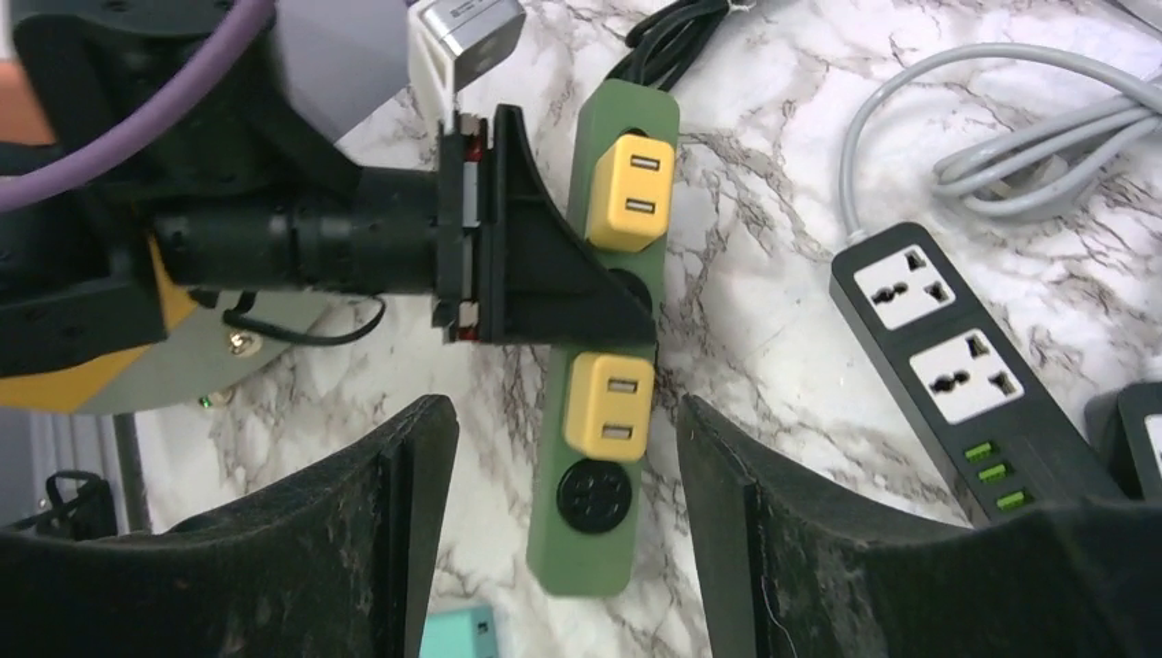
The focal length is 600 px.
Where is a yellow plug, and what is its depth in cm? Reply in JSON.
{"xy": [631, 192], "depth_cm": 23.8}
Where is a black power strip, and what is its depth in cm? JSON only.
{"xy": [1010, 453], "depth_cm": 24.8}
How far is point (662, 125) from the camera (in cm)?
29.0
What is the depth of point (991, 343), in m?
0.264
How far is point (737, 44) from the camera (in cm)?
40.3
